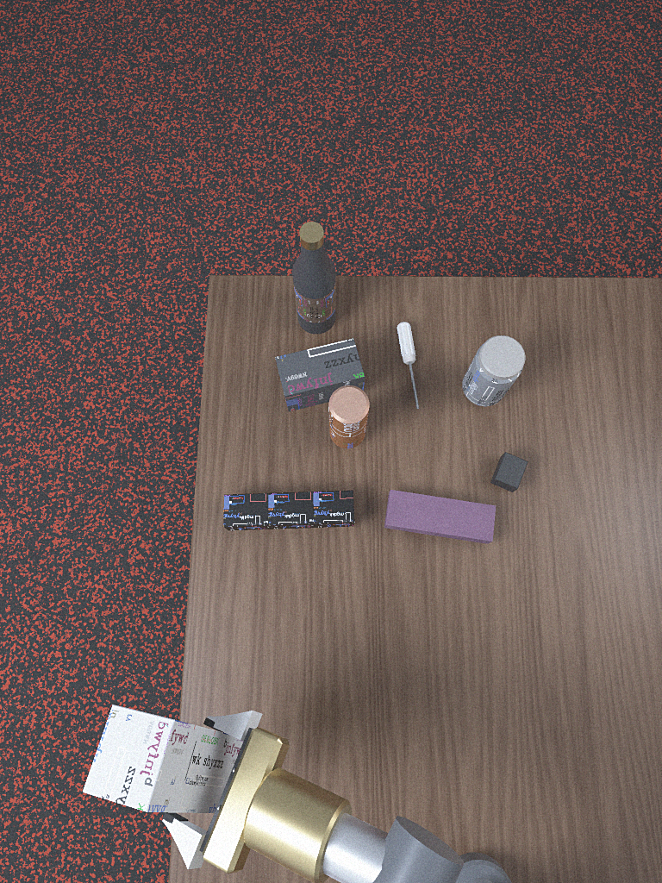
Which of these is closer to the viewer: the jar @ 493,370 or the box @ 161,763?
The box.
how far away is the block @ 440,516 from the camera in this shot
A rough figure will do.
Roughly 912 millimetres.
Of the screwdriver @ 408,351 and pixel 393,878, which has the smaller depth?
Pixel 393,878.
which is nearer, pixel 531,129 or pixel 33,500
Pixel 33,500.
camera to pixel 212,802 distance pls
A rough figure will do.
Roughly 646 millimetres.
What is the depth value of pixel 329,369? A rough figure will do.
Roughly 926 millimetres.
Report the depth value at pixel 116,807. A rough figure will do.
Roughly 1510 millimetres.
please estimate depth for pixel 480,334
A rough figure will do.
Roughly 1019 millimetres.
